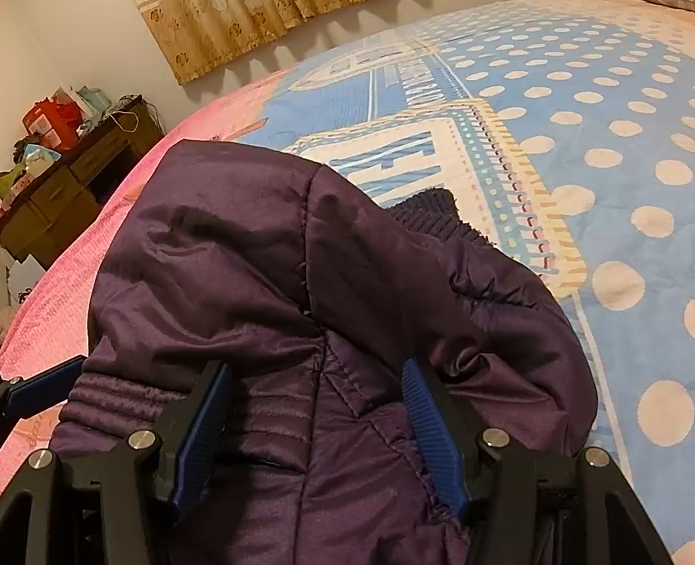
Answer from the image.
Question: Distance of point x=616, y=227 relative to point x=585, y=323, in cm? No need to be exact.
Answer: 7 cm.

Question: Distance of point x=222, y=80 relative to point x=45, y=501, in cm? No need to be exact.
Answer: 214 cm.

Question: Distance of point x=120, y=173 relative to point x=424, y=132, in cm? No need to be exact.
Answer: 199 cm.

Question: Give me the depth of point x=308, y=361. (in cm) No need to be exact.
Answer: 16 cm.

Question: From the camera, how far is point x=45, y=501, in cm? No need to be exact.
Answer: 5 cm.

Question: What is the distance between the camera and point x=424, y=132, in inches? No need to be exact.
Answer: 13 in.

